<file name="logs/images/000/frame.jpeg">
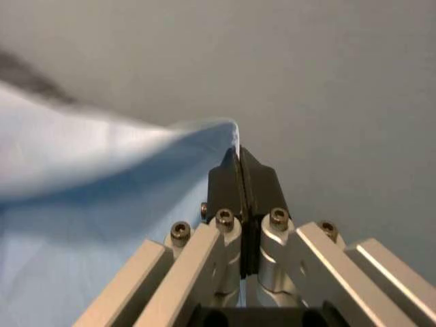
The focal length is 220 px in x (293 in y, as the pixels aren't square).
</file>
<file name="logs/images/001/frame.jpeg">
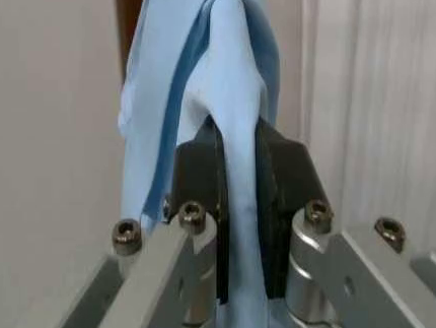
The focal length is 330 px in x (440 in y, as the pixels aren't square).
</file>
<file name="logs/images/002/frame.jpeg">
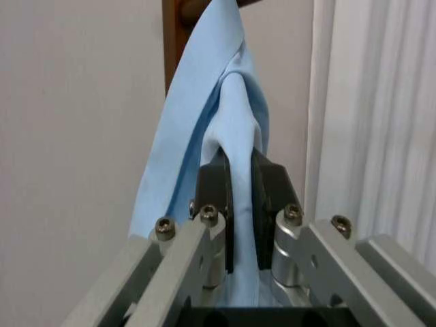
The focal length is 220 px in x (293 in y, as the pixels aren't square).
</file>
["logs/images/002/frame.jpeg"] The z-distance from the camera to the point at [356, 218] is 500 mm.
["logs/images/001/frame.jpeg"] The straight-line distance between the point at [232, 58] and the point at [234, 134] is 25 mm.
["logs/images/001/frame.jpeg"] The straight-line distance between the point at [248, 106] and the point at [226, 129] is 11 mm.
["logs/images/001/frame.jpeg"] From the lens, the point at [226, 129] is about 123 mm away.
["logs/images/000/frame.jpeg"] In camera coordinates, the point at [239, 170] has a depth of 120 mm.
